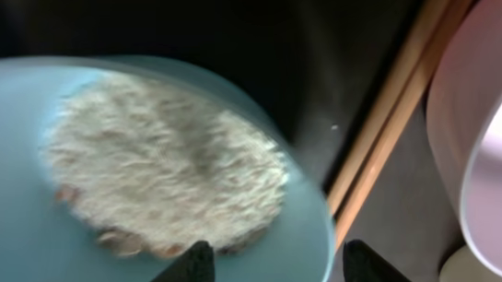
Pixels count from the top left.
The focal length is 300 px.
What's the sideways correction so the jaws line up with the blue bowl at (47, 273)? 3.3 in left, approximately.
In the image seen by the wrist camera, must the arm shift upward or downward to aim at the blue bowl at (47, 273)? Go down to aim at the blue bowl at (47, 273).
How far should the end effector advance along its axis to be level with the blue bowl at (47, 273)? About 0.3 in, forward only.
